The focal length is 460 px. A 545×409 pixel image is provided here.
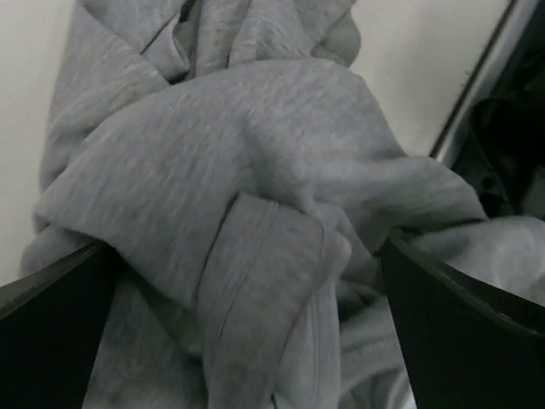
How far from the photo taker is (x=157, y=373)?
0.148 metres

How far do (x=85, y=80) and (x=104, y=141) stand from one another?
4.5 centimetres

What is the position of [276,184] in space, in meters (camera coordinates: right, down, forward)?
(0.001, -0.007, 0.154)

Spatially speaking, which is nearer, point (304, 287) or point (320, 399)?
point (304, 287)

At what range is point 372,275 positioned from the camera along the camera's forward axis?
0.198m

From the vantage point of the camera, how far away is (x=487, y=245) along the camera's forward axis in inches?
7.09

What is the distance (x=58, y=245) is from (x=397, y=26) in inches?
7.31

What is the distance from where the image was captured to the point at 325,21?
0.650 ft

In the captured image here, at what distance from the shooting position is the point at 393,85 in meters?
0.229

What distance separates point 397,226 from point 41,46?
179mm

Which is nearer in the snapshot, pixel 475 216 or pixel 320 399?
pixel 320 399

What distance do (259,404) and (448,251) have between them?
0.096 meters

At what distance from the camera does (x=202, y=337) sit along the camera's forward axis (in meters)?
0.146

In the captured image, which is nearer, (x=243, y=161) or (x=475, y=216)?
(x=243, y=161)

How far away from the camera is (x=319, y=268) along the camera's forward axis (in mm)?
149

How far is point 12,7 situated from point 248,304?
0.546 ft

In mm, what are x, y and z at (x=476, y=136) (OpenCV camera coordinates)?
(101, -33, 228)

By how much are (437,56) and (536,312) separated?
0.175 meters

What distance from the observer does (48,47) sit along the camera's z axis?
196 mm

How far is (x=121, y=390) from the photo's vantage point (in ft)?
0.475

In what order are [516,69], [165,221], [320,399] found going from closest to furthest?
[165,221] → [320,399] → [516,69]

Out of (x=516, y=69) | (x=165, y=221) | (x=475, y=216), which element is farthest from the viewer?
(x=516, y=69)

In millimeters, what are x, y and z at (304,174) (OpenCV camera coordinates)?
(11, -10, 155)
